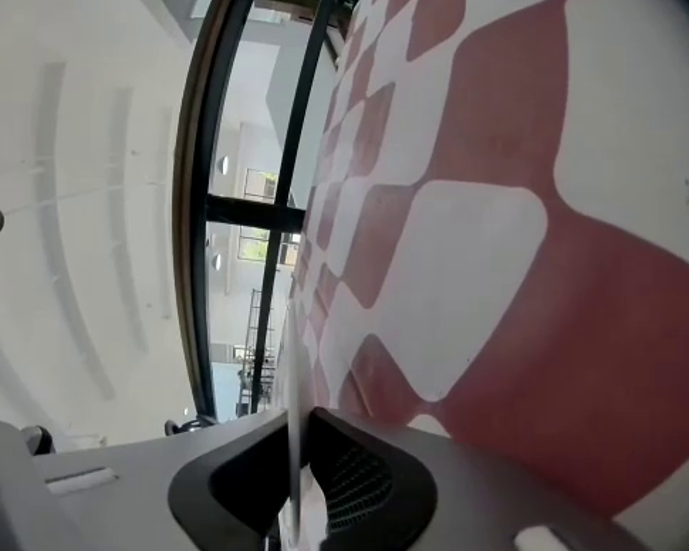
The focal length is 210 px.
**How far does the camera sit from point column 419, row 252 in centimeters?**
10.9

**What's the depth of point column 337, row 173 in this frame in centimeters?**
25.3

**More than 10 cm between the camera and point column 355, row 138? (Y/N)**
Y.

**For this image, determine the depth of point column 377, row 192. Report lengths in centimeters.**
15.8

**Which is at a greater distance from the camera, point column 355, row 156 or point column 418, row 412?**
point column 355, row 156

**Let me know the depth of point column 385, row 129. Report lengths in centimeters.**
15.4

